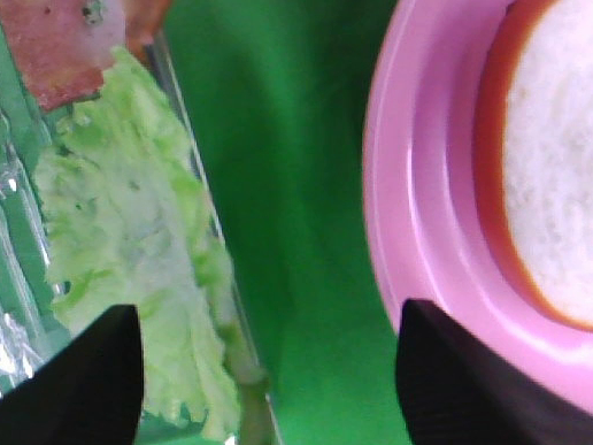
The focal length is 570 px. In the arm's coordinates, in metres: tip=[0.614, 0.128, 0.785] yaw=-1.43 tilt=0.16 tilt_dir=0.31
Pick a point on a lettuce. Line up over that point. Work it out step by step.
Lettuce: pixel (122, 194)
Where the gripper would land: (267, 263)
Error right in the image ≈ -0.042 m
Error up in the image ≈ 0.021 m
Image right, in the arm's axes = (cos(yaw), sin(yaw)) = (cos(-1.43), sin(-1.43)) = (0.140, -0.990)
Image up, in the arm's axes = (-sin(yaw), cos(yaw)) = (0.990, 0.140)
Move = error right * image right + error up * image up = -0.042 * (0.140, -0.990) + 0.021 * (0.990, 0.140) = (0.015, 0.045) m
Target = tip + move = (0.614, 0.128) + (0.015, 0.045) = (0.629, 0.173) m
Length of the move = sqrt(0.015^2 + 0.045^2) = 0.047 m
Lined up before the move (within 0.02 m)? 0.047 >= 0.02, so no
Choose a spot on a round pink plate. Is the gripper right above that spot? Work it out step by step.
Round pink plate: pixel (425, 240)
Where the gripper would land: (267, 263)
Error right in the image ≈ 0.043 m
Error up in the image ≈ 0.013 m
Image right, in the arm's axes = (cos(yaw), sin(yaw)) = (cos(-1.43), sin(-1.43)) = (0.140, -0.990)
Image up, in the arm's axes = (-sin(yaw), cos(yaw)) = (0.990, 0.140)
Move = error right * image right + error up * image up = 0.043 * (0.140, -0.990) + 0.013 * (0.990, 0.140) = (0.019, -0.041) m
Target = tip + move = (0.614, 0.128) + (0.019, -0.041) = (0.633, 0.087) m
Length of the move = sqrt(0.019^2 + (-0.041)^2) = 0.045 m
Lined up (within 0.02 m)? 0.045 >= 0.02, so no
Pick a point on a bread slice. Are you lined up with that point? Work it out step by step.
Bread slice: pixel (556, 108)
Where the gripper would land: (267, 263)
Error right in the image ≈ 0.071 m
Error up in the image ≈ 0.049 m
Image right, in the arm's axes = (cos(yaw), sin(yaw)) = (cos(-1.43), sin(-1.43)) = (0.140, -0.990)
Image up, in the arm's axes = (-sin(yaw), cos(yaw)) = (0.990, 0.140)
Move = error right * image right + error up * image up = 0.071 * (0.140, -0.990) + 0.049 * (0.990, 0.140) = (0.058, -0.063) m
Target = tip + move = (0.614, 0.128) + (0.058, -0.063) = (0.672, 0.065) m
Length of the move = sqrt(0.058^2 + (-0.063)^2) = 0.086 m
Lined up (within 0.02 m)? 0.086 >= 0.02, so no
